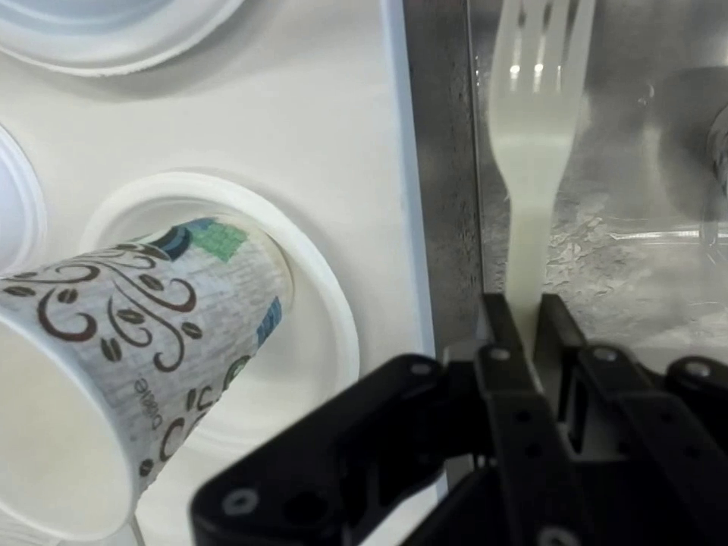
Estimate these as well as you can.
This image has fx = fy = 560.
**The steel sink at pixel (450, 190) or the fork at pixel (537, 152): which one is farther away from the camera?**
the steel sink

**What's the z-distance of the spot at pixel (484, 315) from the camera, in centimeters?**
15 centimeters

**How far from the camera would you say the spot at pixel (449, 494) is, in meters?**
0.09 meters

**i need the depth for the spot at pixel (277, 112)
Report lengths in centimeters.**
23 centimeters

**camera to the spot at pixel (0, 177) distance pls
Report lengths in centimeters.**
29 centimeters

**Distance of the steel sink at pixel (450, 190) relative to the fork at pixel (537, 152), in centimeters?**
15 centimeters

